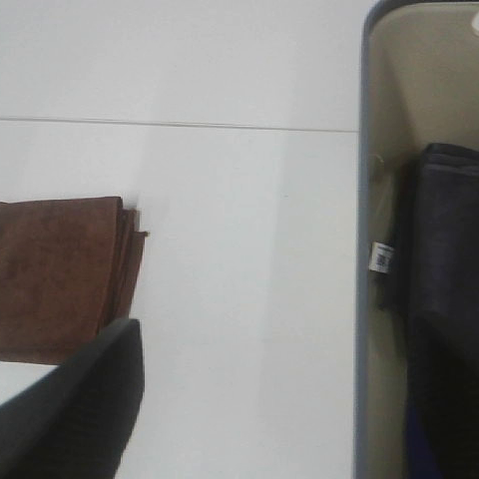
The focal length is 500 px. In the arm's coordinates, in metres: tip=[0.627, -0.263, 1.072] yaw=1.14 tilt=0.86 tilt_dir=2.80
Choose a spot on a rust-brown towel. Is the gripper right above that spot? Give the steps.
Rust-brown towel: at (47, 274)
Going straight down, the gripper lands at: (306, 452)
Gap right in the image ≈ -0.246 m
Gap up in the image ≈ 0.159 m
Image right, in the arm's axes = (cos(yaw), sin(yaw)) = (cos(1.14), sin(1.14)) = (0.418, 0.909)
Image up, in the arm's axes = (-sin(yaw), cos(yaw)) = (-0.909, 0.418)
Move = gap right × image right + gap up × image up = -0.246 × (0.418, 0.909) + 0.159 × (-0.909, 0.418) = (-0.247, -0.157) m
Goal = tip + move = (0.627, -0.263) + (-0.247, -0.157) = (0.380, -0.420) m
Distance to move = √((-0.247)² + (-0.157)²) = 0.293 m
Lined up (within 0.02 m)? 0.293 ≥ 0.02, so no
